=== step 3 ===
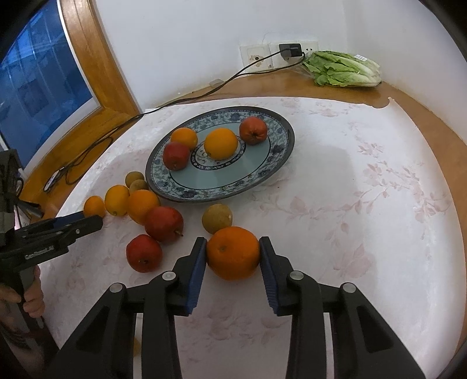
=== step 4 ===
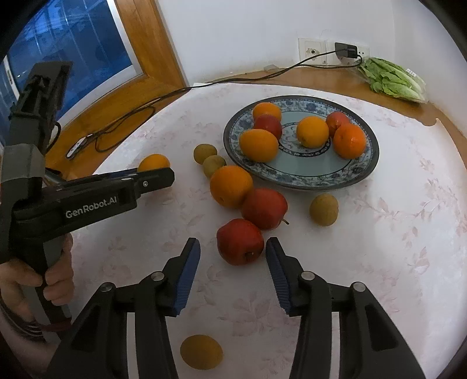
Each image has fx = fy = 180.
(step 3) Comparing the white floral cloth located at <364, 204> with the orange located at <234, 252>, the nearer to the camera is the orange.
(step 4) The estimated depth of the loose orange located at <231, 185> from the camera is 13.4 cm.
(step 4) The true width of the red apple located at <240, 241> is 3.0 cm.
